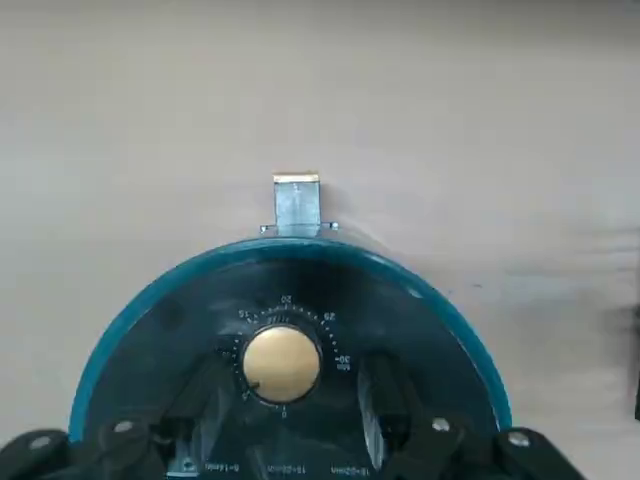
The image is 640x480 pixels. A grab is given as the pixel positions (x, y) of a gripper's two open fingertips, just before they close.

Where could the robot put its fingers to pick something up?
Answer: [[226, 328], [345, 378]]

